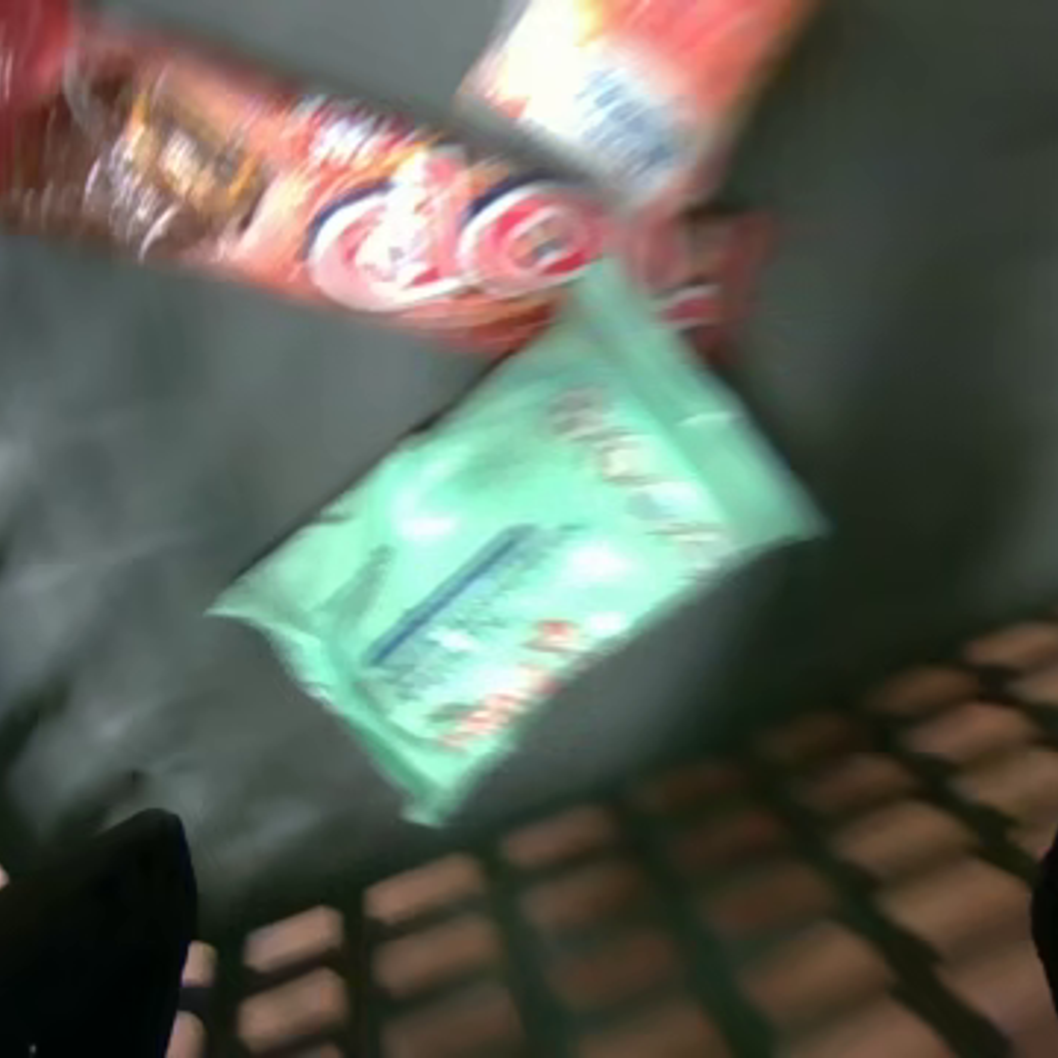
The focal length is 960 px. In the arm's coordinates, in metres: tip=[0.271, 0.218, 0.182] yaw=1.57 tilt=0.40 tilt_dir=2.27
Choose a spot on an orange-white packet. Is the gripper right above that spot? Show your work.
Orange-white packet: at (633, 74)
Going straight down, the gripper lands at: (425, 562)
Gap right in the picture: about 0.051 m
Gap up in the picture: about 0.111 m
Picture right, in the arm's axes = (cos(yaw), sin(yaw)) = (cos(1.57), sin(1.57)) = (0.001, 1.000)
Picture up, in the arm's axes = (-sin(yaw), cos(yaw)) = (-1.000, 0.001)
Move = gap right * picture right + gap up * picture up = 0.051 * (0.001, 1.000) + 0.111 * (-1.000, 0.001) = (-0.111, 0.051) m
Goal = tip + move = (0.271, 0.218) + (-0.111, 0.051) = (0.160, 0.269) m
Distance to move = sqrt((-0.111)^2 + 0.051^2) = 0.122 m
Lined up (within 0.02 m)? 0.122 >= 0.02, so no
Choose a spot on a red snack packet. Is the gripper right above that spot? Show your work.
Red snack packet: at (251, 177)
Going straight down, the gripper lands at: (425, 562)
Gap right in the picture: about -0.033 m
Gap up in the picture: about 0.084 m
Picture right, in the arm's axes = (cos(yaw), sin(yaw)) = (cos(1.57), sin(1.57)) = (0.001, 1.000)
Picture up, in the arm's axes = (-sin(yaw), cos(yaw)) = (-1.000, 0.001)
Move = gap right * picture right + gap up * picture up = -0.033 * (0.001, 1.000) + 0.084 * (-1.000, 0.001) = (-0.084, -0.033) m
Goal = tip + move = (0.271, 0.218) + (-0.084, -0.033) = (0.187, 0.185) m
Distance to move = sqrt((-0.084)^2 + (-0.033)^2) = 0.090 m
Lined up (within 0.02 m)? 0.090 >= 0.02, so no
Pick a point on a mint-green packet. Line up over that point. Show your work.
Mint-green packet: at (515, 545)
Going straight down, the gripper lands at: (425, 562)
Gap right in the picture: about 0.021 m
Gap up in the picture: about 0.003 m
Picture right, in the arm's axes = (cos(yaw), sin(yaw)) = (cos(1.57), sin(1.57)) = (0.001, 1.000)
Picture up, in the arm's axes = (-sin(yaw), cos(yaw)) = (-1.000, 0.001)
Move = gap right * picture right + gap up * picture up = 0.021 * (0.001, 1.000) + 0.003 * (-1.000, 0.001) = (-0.003, 0.021) m
Goal = tip + move = (0.271, 0.218) + (-0.003, 0.021) = (0.268, 0.239) m
Distance to move = sqrt((-0.003)^2 + 0.021^2) = 0.021 m
Lined up to begin with (within 0.02 m)? 0.021 >= 0.02, so no
